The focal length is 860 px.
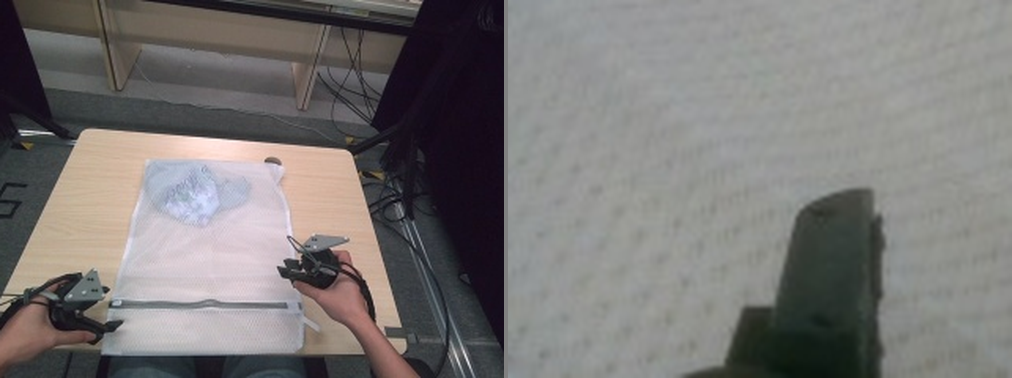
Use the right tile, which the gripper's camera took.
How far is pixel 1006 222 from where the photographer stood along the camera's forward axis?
169 millimetres

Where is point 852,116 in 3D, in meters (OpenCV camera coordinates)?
(0.021, -0.016, 0.187)

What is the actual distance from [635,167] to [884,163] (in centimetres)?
5.3

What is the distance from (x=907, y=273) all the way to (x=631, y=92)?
76 millimetres

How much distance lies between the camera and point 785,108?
0.19 m

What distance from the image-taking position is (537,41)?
0.21 meters

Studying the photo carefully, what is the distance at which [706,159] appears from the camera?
0.611ft

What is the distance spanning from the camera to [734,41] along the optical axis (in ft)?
0.66

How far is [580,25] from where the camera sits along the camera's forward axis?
0.689 feet

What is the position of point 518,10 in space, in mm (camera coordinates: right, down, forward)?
(-57, -43, 215)

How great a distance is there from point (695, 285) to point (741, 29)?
65 mm

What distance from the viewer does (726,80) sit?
19.6cm

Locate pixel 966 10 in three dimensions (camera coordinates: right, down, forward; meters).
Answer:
(0.049, -0.042, 0.197)

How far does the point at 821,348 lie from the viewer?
0.07m

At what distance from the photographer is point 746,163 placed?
18.5 cm
